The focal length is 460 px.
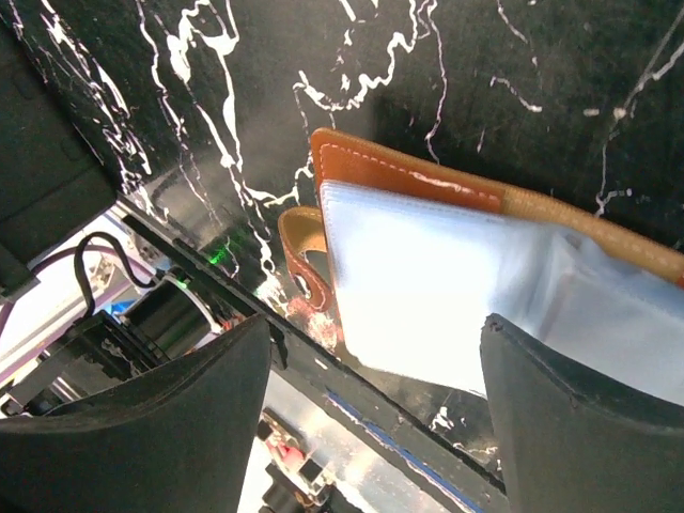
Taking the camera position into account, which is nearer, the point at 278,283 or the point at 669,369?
the point at 669,369

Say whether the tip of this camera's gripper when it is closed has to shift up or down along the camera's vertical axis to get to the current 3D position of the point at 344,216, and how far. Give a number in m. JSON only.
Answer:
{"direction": "up", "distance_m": 0.032}

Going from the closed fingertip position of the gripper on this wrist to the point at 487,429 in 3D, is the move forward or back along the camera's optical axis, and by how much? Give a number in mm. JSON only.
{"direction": "forward", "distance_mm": 79}

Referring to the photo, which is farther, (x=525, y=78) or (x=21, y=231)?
(x=21, y=231)

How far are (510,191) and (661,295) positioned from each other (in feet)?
0.14

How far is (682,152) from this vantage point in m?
0.08

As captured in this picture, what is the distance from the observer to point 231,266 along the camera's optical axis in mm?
330

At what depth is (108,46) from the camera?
0.735 feet

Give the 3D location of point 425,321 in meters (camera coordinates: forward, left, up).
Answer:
(0.155, -0.029, -0.022)

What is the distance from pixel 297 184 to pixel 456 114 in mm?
90

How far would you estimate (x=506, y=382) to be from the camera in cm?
11.4

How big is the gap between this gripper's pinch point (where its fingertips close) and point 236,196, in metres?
0.12

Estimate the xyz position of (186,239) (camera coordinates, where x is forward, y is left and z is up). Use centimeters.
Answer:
(36.1, 11.7, 1.2)

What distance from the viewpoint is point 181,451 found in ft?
0.27

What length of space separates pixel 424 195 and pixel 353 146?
0.079ft

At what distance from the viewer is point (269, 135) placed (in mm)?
181

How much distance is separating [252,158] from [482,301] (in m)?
0.12

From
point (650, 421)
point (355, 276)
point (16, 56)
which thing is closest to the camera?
point (650, 421)

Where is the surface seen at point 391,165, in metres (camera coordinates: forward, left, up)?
(0.125, -0.014, 0.025)

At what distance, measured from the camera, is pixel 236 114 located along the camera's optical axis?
0.19 m

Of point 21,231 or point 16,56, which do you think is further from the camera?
point 21,231

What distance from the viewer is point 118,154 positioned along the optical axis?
330mm

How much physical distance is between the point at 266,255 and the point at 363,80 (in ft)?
0.52

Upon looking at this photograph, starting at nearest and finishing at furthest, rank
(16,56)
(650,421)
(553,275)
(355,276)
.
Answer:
(650,421) → (553,275) → (355,276) → (16,56)

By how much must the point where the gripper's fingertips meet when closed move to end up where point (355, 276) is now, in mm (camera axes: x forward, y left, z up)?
(3, 6, 14)

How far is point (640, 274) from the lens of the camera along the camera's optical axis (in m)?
0.10

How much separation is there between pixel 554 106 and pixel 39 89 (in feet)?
1.14
